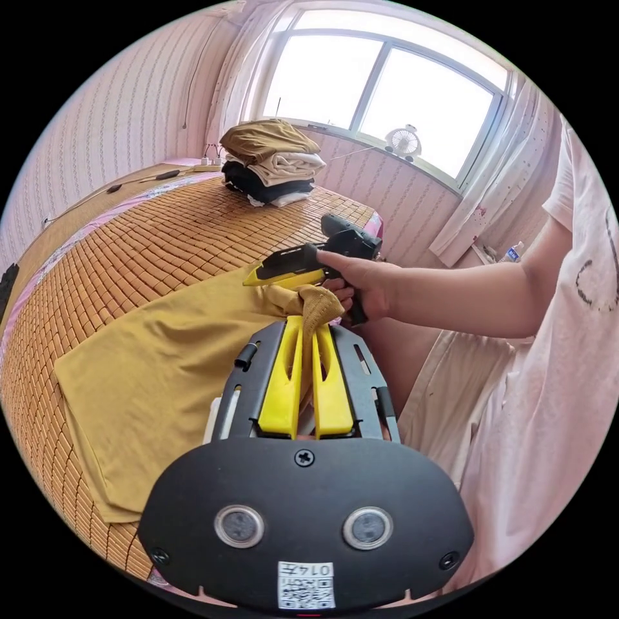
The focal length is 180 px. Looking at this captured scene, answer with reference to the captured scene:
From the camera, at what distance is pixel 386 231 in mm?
1379

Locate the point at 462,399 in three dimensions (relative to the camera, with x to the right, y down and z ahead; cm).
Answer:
(17.4, 9.6, 15.3)

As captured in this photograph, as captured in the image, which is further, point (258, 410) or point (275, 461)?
point (258, 410)

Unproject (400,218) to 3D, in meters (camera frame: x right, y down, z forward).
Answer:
(0.723, -0.789, 1.252)

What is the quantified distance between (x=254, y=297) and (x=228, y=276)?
2.82 inches

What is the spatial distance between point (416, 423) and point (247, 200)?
77.5cm

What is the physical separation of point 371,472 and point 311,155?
740mm

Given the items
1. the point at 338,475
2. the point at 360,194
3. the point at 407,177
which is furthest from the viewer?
the point at 360,194

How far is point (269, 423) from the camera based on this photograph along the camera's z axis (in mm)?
60

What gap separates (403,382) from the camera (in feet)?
0.793

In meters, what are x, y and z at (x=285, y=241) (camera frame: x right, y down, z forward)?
(-0.068, -0.191, 0.441)

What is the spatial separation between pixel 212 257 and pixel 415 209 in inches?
58.74

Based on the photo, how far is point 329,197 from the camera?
79.5 centimetres

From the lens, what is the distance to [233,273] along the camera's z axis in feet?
1.010

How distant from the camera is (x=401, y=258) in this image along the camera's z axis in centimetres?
147.5

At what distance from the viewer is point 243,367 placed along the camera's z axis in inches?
3.18

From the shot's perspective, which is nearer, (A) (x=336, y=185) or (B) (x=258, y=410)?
(B) (x=258, y=410)

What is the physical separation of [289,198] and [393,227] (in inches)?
43.30

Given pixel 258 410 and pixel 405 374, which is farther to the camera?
pixel 405 374

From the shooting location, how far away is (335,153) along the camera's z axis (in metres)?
1.090

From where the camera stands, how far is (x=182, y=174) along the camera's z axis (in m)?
0.701

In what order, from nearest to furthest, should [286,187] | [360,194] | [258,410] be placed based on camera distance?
1. [258,410]
2. [286,187]
3. [360,194]
